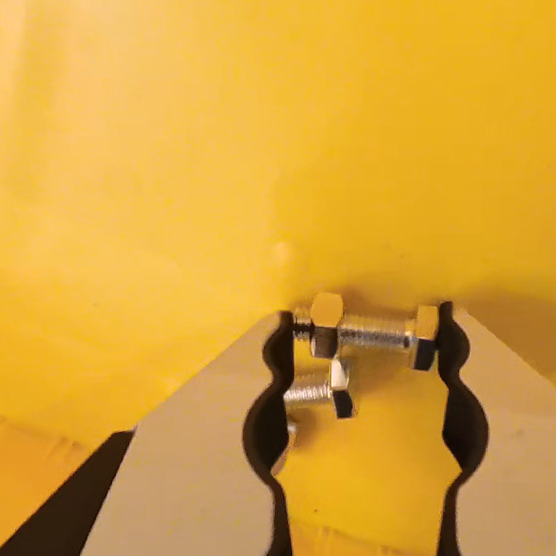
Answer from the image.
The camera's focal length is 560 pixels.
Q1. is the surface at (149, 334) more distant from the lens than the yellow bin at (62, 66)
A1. Yes

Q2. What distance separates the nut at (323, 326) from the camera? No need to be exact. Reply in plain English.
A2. It's 138 millimeters away.

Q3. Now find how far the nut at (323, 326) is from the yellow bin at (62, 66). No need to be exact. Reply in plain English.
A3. It's about 82 millimeters.

